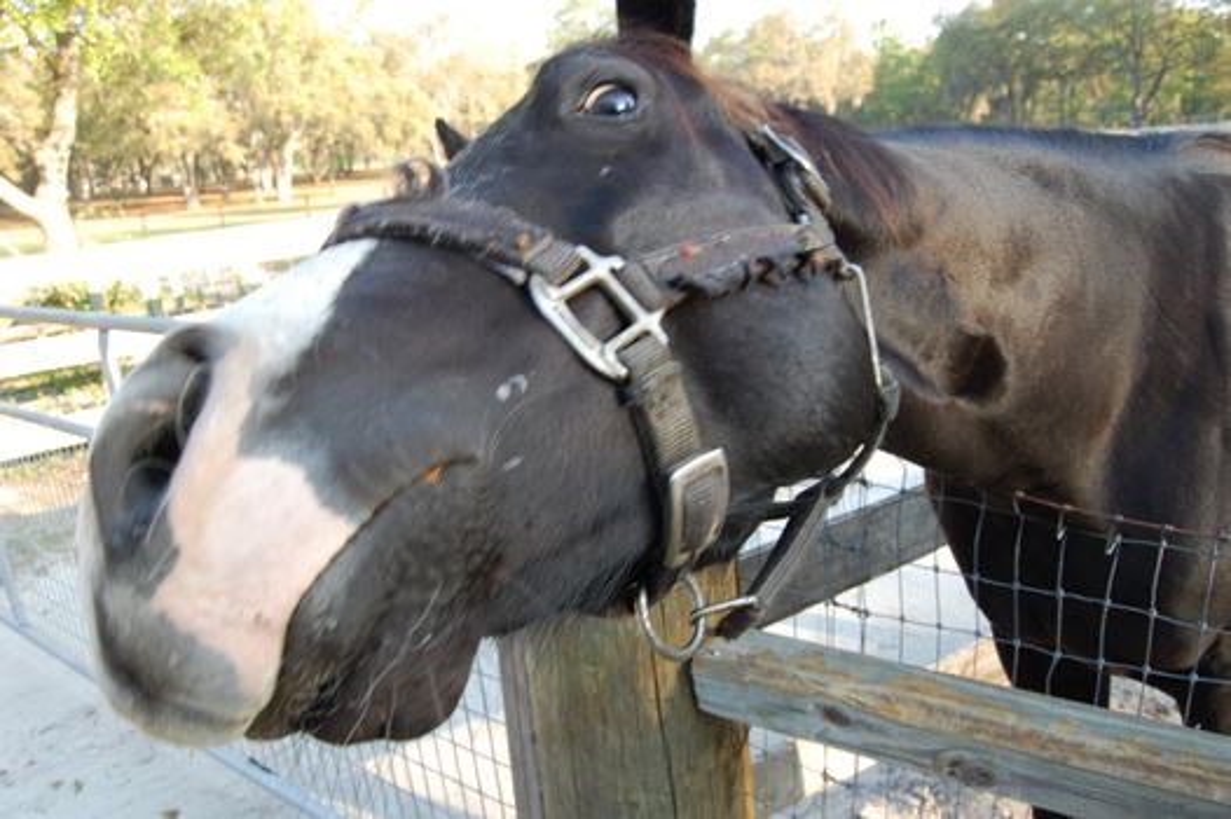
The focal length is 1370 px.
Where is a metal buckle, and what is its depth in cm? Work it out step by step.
Location: (579, 331)
Endpoints: (530, 277), (628, 345)
Apparent size = √((628 − 530)² + (345 − 277)²) = 119 px
True size ≈ 6.1 cm
Depth = focal length × true size ÷ apparent size = 1370 × 6.1 ÷ 119 = 70.2 cm
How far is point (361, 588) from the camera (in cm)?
63.9
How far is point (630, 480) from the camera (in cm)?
72.6
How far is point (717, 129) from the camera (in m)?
0.786
